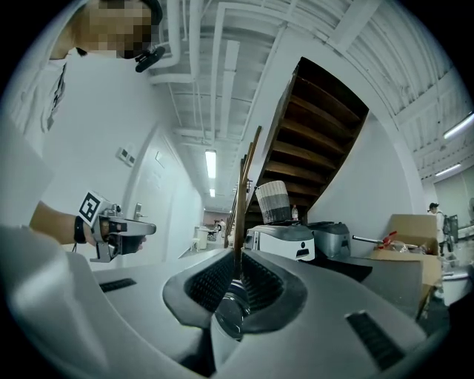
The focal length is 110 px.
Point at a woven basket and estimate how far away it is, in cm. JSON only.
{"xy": [275, 201], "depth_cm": 111.6}
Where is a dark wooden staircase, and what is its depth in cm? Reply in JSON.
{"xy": [326, 111], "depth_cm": 98.1}
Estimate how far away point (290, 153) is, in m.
1.252
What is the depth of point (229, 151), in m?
2.315
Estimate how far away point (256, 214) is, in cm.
206.0
